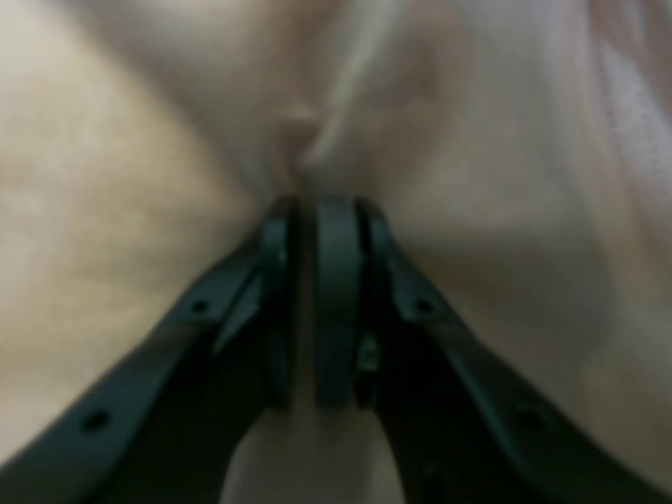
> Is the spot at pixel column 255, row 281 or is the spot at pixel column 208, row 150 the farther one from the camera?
spot at pixel column 208, row 150
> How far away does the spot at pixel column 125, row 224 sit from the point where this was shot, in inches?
4.3
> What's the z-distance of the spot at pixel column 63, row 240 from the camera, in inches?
4.2
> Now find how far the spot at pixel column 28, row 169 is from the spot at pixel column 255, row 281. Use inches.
2.4
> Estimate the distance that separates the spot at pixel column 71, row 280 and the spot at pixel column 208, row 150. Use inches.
1.7
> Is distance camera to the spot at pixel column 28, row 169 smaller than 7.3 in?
Yes.
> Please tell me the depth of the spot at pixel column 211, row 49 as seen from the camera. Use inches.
4.4
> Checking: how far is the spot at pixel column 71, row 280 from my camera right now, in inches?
4.3
